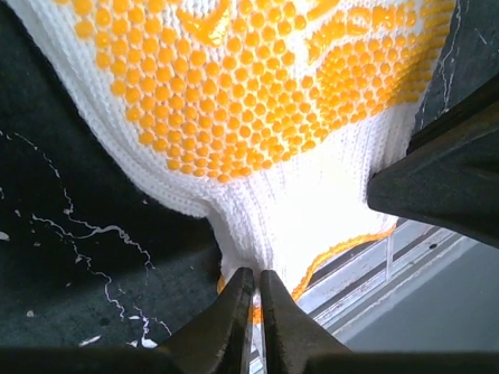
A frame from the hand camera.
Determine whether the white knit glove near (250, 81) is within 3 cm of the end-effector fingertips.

No

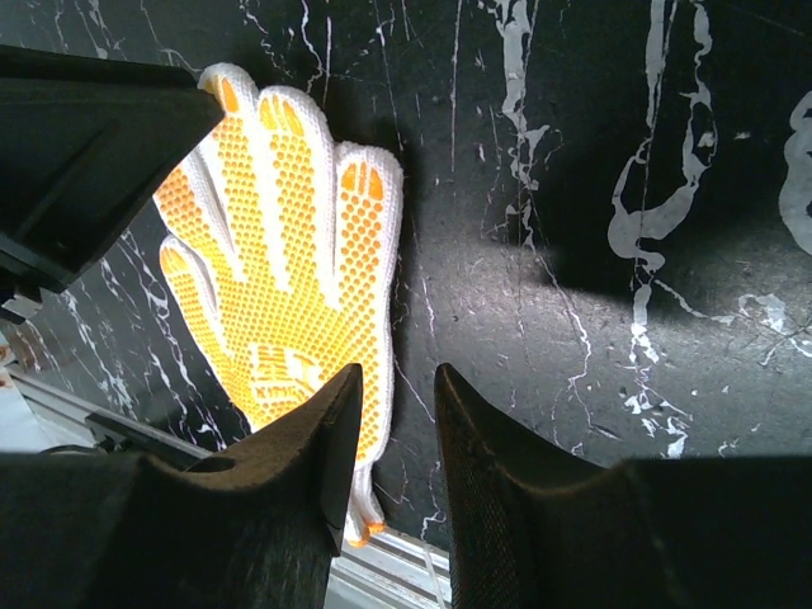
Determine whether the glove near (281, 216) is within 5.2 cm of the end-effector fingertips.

No

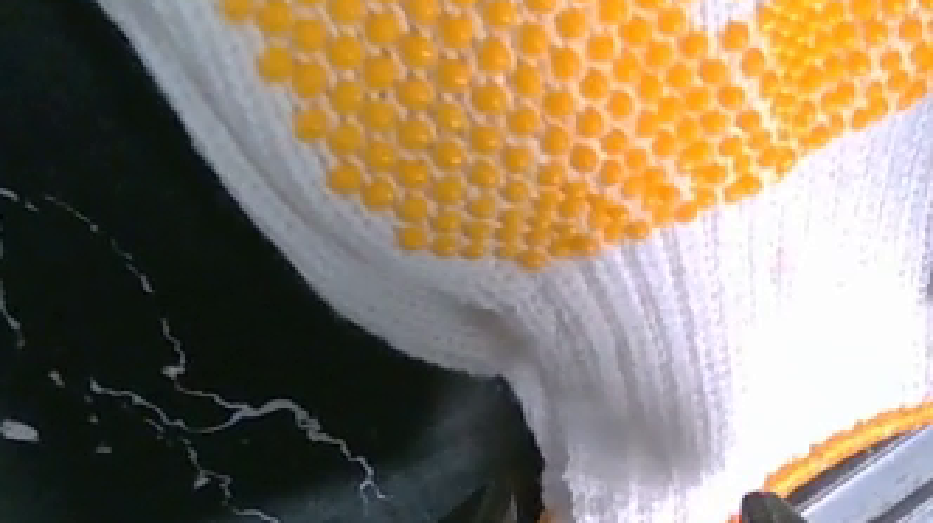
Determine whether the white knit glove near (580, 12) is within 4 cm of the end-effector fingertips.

No

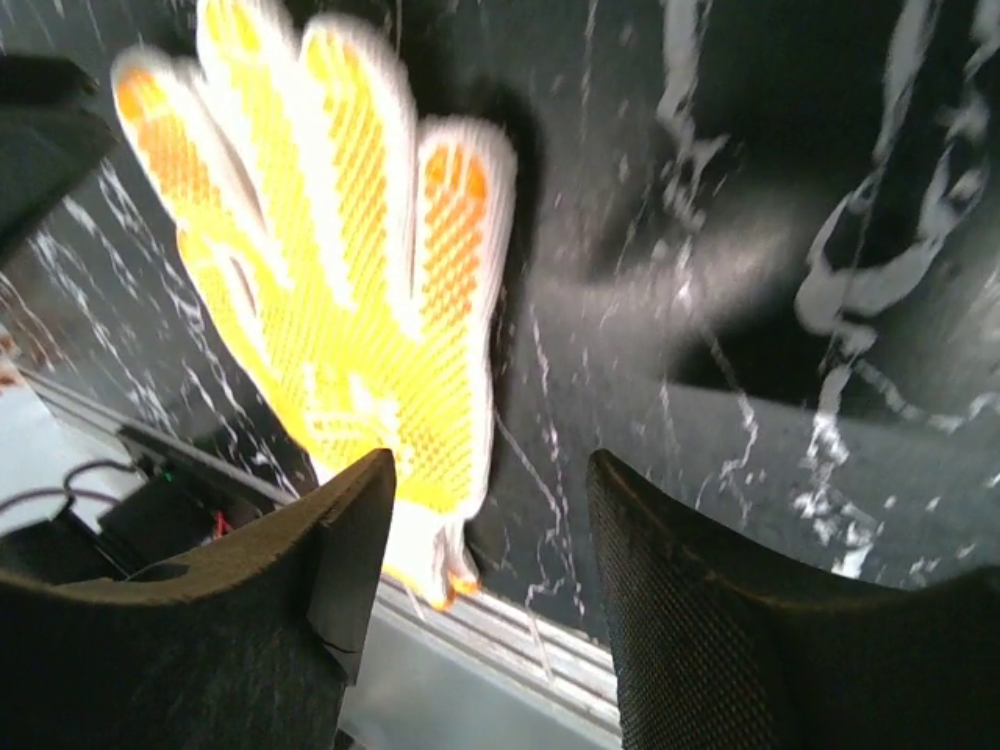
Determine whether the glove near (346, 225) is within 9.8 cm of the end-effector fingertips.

Yes

